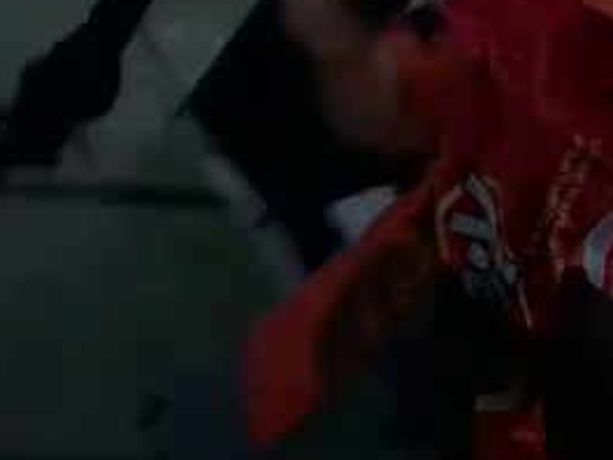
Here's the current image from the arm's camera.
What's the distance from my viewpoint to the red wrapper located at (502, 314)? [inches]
~3.6 inches
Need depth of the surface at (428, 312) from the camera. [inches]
~3.4 inches
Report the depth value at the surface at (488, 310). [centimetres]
~9.3 centimetres
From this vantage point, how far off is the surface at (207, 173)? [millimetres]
~2832 millimetres
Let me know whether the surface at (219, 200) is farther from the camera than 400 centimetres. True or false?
false
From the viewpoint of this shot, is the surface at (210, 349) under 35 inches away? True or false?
false
